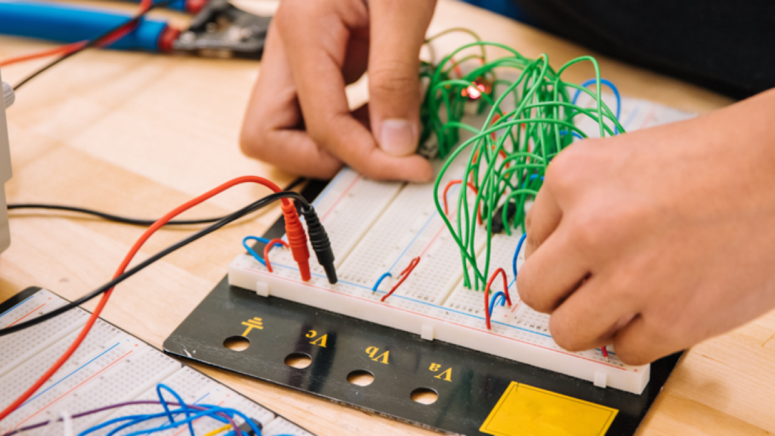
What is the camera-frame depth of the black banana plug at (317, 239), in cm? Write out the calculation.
Edges: (309, 205), (332, 283)
True span parallel to the image plane ≈ 3.0 cm
Apparent span = √((332 − 309)² + (283 − 205)²) = 81 px
Focal length ≈ 1560 px
Distance from the camera = focal length × true span / apparent span = 1560 × 3.0 / 81 = 57.8 cm
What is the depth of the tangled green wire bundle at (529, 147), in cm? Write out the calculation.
Edges: (481, 40), (481, 290)
True span parallel to the image plane ≈ 10.0 cm
Apparent span = 290 − 40 = 250 px
Distance from the camera = focal length × true span / apparent span = 1560 × 10.0 / 250 = 62.4 cm
